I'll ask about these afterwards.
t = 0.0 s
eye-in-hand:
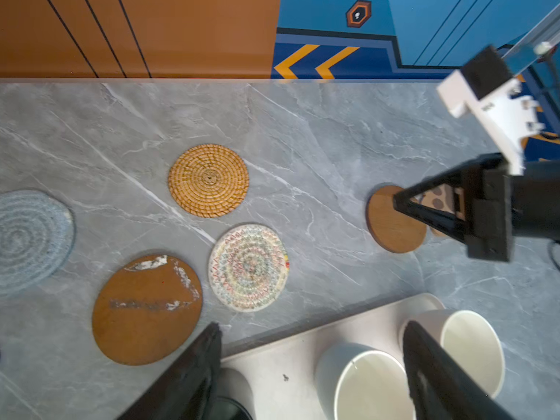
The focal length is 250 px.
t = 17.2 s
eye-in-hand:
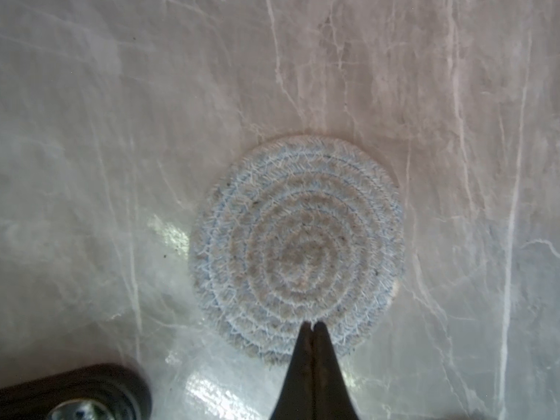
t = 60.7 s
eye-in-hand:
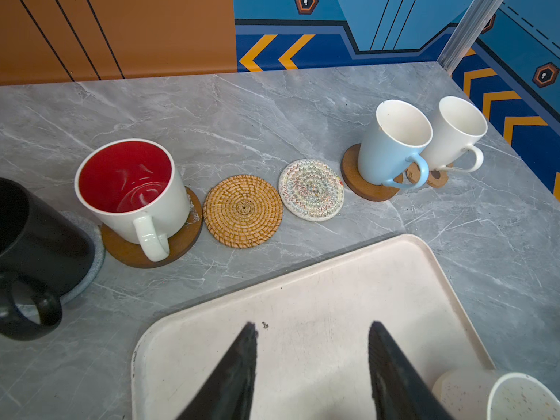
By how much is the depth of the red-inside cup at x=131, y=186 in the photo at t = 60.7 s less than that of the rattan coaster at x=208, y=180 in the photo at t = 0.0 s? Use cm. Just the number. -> 7
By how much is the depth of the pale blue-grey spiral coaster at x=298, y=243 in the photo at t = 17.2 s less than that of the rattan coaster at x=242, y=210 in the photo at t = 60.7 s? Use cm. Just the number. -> 23
